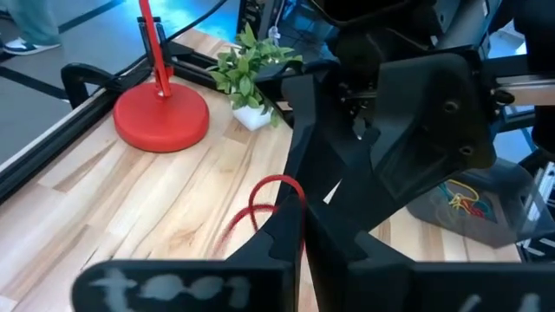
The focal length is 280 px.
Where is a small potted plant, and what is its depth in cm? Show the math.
Location: (241, 61)
Opposite edges: (233, 112), (272, 42)
Size in pixels = sqrt((272 - 233)^2 + (112 - 42)^2) = 80 px
Actual size ≈ 11.8 cm
Depth = focal length * actual size / size in pixels = 280 * 11.8 / 80 = 41.3 cm
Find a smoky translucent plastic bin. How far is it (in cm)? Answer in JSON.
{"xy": [517, 220], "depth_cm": 45.5}
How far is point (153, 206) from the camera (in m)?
0.375
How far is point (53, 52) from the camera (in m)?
1.777
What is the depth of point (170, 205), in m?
0.381
